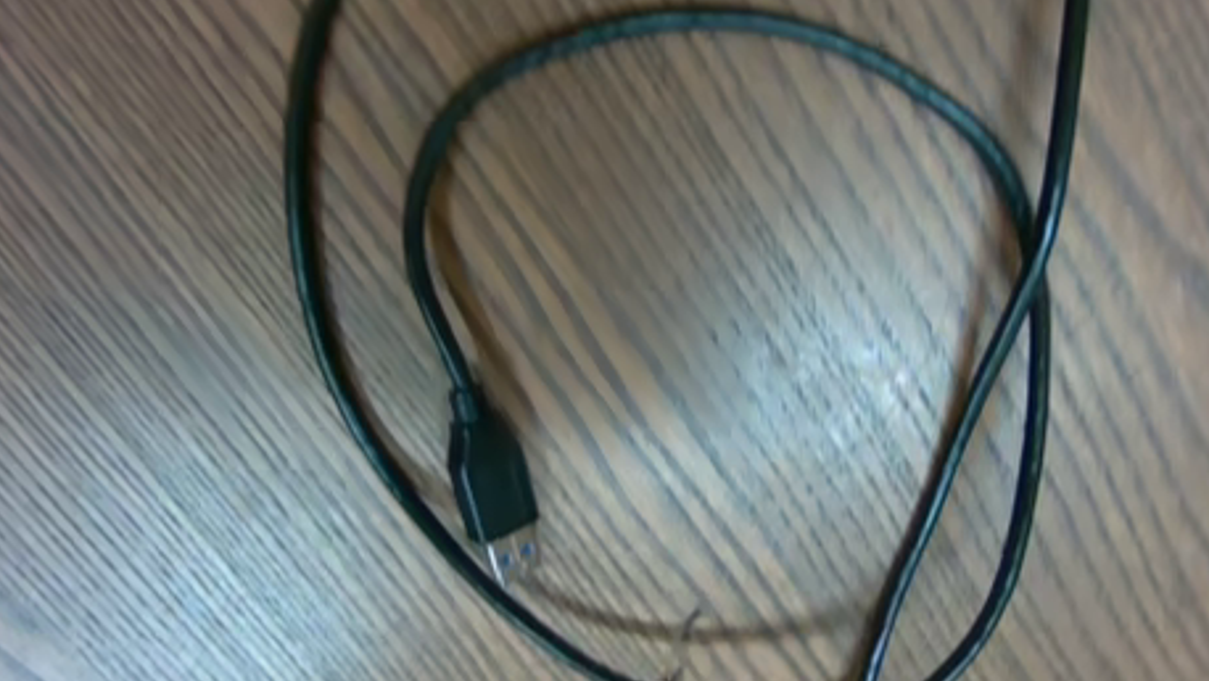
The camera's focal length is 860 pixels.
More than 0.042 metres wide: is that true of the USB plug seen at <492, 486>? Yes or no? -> no
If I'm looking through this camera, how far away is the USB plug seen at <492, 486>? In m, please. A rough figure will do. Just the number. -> 0.20
